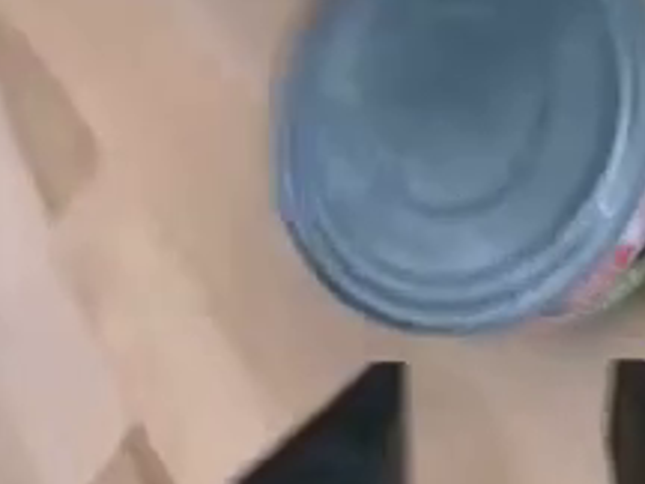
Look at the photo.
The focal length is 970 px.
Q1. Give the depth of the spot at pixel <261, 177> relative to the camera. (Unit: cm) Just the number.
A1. 25.5

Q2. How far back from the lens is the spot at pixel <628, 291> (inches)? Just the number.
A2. 7.2

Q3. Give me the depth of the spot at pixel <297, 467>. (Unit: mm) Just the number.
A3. 79

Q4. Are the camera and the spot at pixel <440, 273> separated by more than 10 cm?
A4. Yep.

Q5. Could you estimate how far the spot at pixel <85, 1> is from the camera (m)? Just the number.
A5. 0.310

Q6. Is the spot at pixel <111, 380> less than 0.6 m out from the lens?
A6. Yep.

